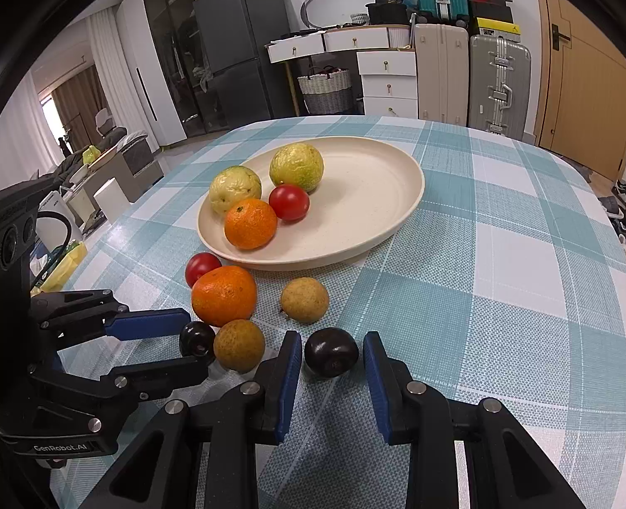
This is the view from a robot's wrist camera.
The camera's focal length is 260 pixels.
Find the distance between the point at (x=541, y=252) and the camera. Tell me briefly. Around 0.142 metres.
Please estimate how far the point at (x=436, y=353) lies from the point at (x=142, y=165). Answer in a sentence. The distance is about 1.859 metres.
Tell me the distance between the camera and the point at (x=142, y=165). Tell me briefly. 1.358 metres or so.
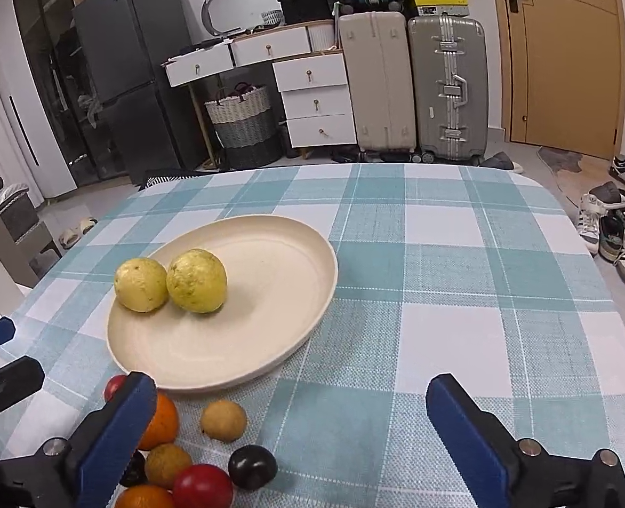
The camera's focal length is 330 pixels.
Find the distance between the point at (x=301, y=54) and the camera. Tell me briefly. Around 1.438 metres.
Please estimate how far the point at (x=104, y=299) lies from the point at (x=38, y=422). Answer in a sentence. The distance is about 0.157 metres.
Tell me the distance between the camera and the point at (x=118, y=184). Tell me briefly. 2.392 metres or so.
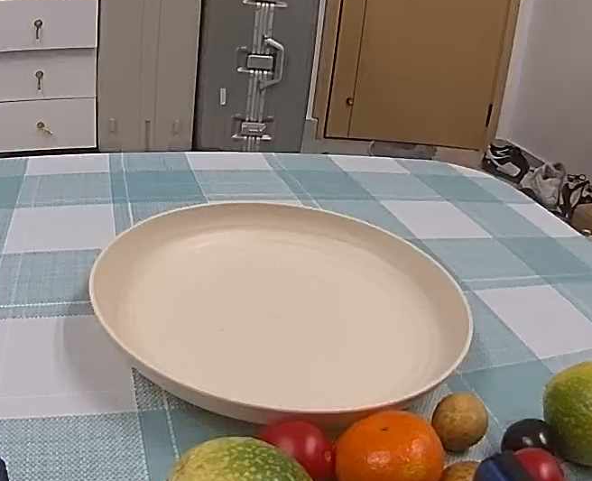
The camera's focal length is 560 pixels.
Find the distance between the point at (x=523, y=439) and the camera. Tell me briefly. Around 0.241 metres.
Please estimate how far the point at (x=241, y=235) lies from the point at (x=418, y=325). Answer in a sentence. The distance is about 0.144 metres.
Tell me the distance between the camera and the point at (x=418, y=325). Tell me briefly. 0.338 metres or so.
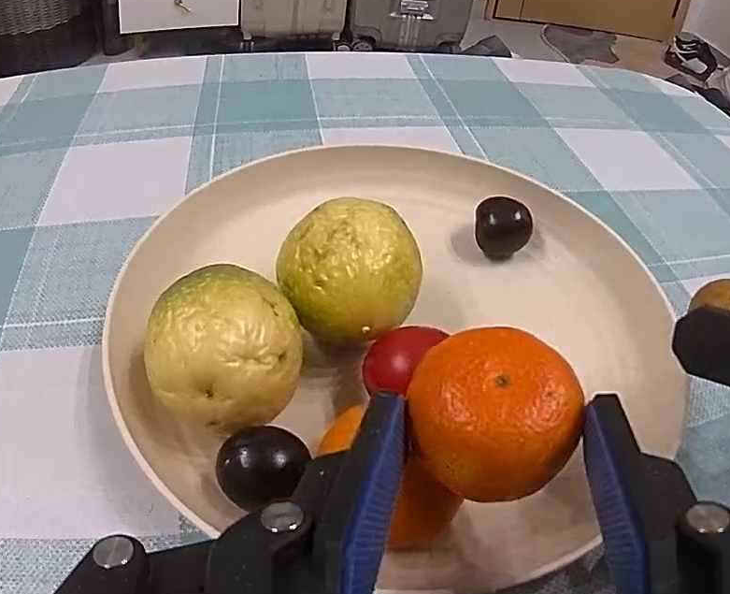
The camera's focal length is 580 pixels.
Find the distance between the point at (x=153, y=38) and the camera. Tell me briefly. Around 1.569 metres.
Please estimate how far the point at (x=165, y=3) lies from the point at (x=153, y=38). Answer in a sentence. The distance is about 0.130 metres.
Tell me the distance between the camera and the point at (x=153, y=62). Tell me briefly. 0.420 metres or so.
